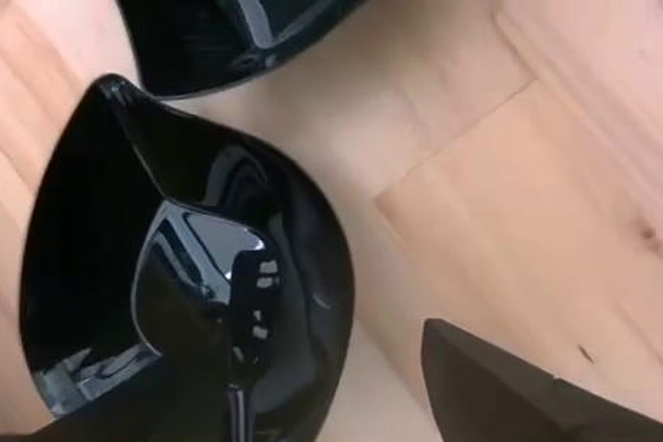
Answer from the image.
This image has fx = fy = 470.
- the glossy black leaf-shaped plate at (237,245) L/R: left
